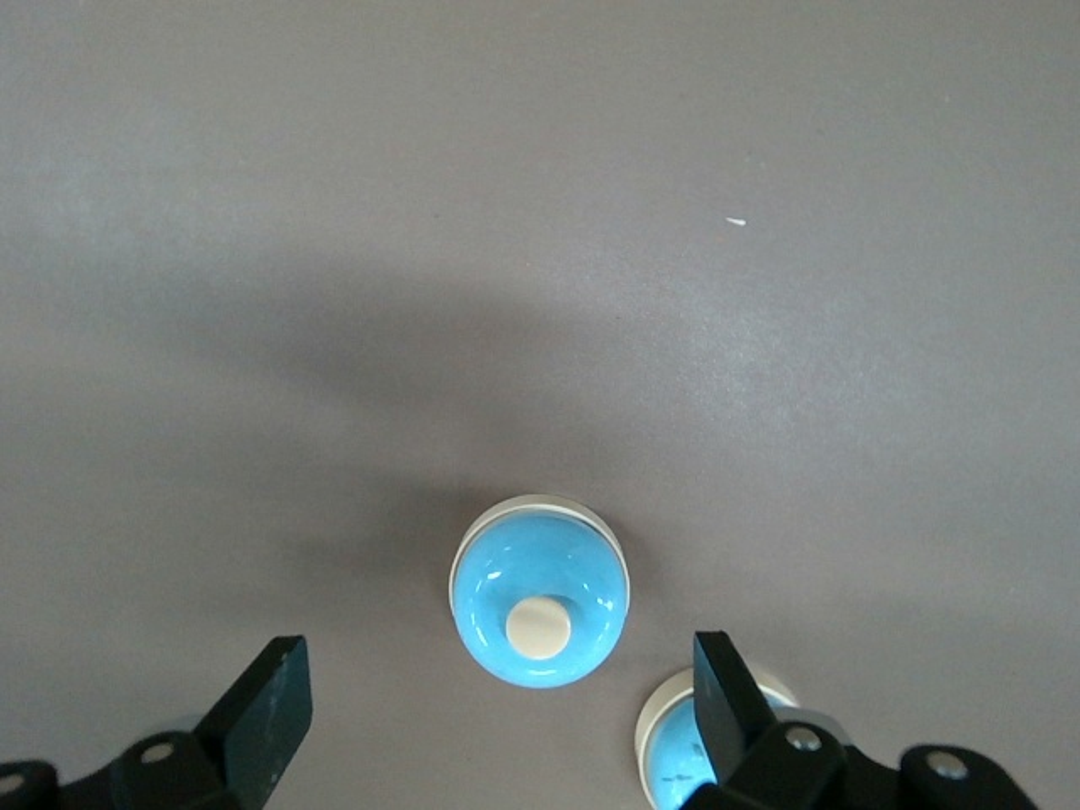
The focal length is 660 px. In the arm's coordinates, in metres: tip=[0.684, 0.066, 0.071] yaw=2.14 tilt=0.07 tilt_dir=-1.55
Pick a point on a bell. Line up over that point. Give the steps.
Bell: pixel (540, 588)
Spot straight below the gripper: (514, 595)
Gap right in the picture: about 0.008 m
Gap up in the picture: about 0.002 m
Picture right, in the arm's axes = (cos(yaw), sin(yaw)) = (cos(2.14), sin(2.14)) = (-0.539, 0.842)
Picture up, in the arm's axes = (-sin(yaw), cos(yaw)) = (-0.842, -0.539)
Move = gap right * picture right + gap up * picture up = 0.008 * (-0.539, 0.842) + 0.002 * (-0.842, -0.539) = (-0.006, 0.006) m
Target = tip + move = (0.684, 0.066) + (-0.006, 0.006) = (0.678, 0.072) m
Distance to move = sqrt((-0.006)^2 + 0.006^2) = 0.008 m
Lined up before the move (within 0.02 m)? 0.008 < 0.02, so yes
